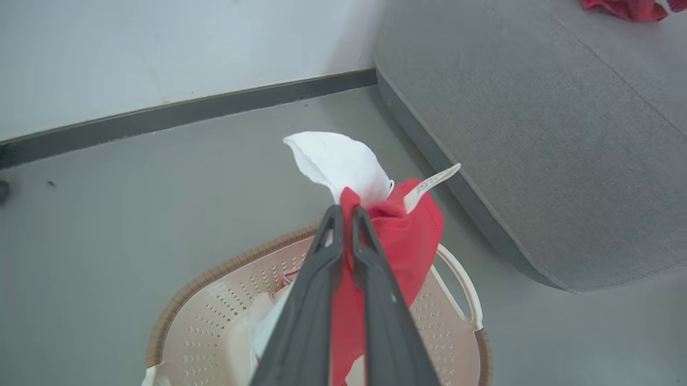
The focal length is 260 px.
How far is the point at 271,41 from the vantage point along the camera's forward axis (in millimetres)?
442

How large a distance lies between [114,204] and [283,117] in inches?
13.14

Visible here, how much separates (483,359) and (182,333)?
29.0 cm

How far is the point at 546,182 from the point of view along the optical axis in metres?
0.316

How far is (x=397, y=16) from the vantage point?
429 mm

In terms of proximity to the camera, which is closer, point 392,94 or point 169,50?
point 169,50

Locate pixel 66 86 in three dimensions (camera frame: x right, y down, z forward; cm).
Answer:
(-39.6, -17.0, 34.4)

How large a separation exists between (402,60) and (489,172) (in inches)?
9.52

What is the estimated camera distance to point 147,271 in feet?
1.194

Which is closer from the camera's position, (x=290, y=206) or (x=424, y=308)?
(x=424, y=308)

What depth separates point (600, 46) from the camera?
0.258 m

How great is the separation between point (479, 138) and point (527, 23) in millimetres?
142

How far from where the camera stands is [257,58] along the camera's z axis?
0.455 meters

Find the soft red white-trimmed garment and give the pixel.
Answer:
(413, 236)

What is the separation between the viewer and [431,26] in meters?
0.382

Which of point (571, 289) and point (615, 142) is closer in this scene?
point (615, 142)

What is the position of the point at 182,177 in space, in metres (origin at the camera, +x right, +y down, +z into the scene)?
(-0.278, -0.047, 0.439)

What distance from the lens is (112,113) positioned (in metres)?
0.408
